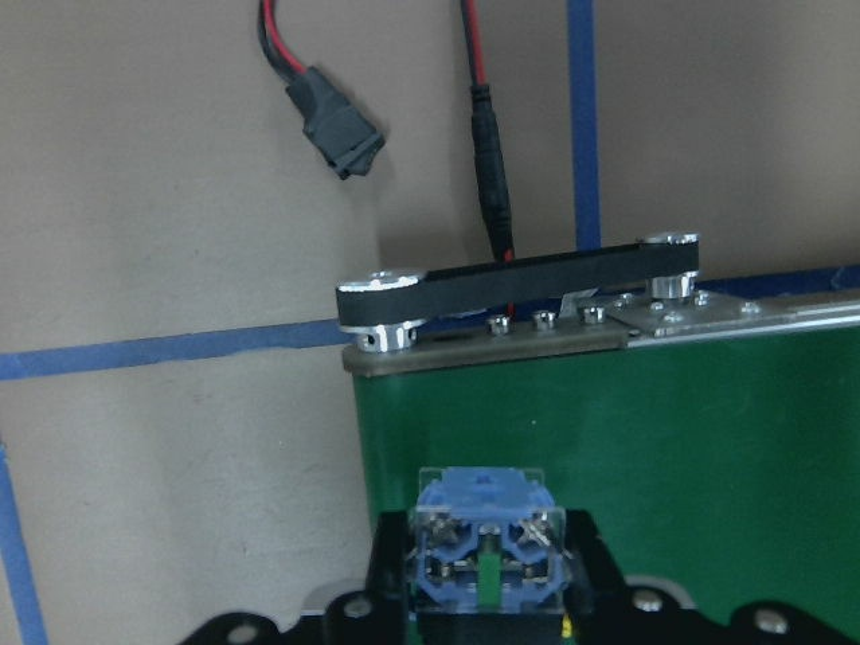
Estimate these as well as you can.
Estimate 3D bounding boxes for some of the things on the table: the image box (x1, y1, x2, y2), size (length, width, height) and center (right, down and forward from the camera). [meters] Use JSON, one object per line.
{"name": "black cable connector", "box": [286, 67, 384, 180], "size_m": [0.038, 0.020, 0.016], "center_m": [-0.035, -0.070, 0.223]}

